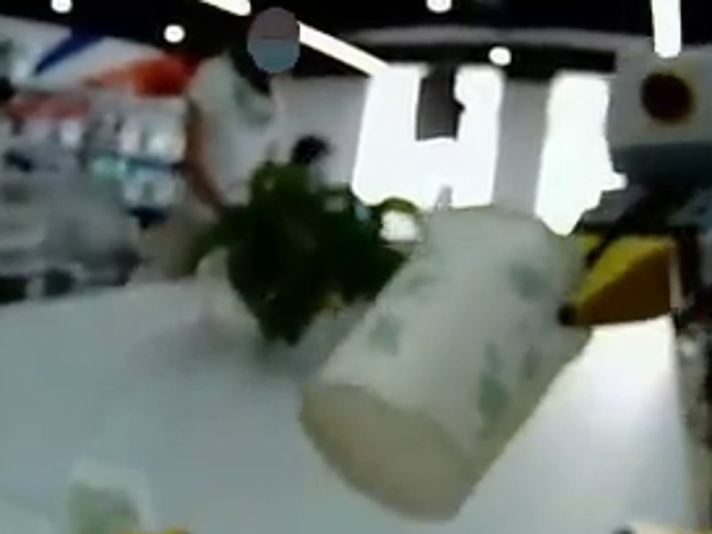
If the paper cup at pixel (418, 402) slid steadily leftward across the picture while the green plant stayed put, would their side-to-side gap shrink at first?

yes

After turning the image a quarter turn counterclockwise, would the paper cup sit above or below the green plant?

above

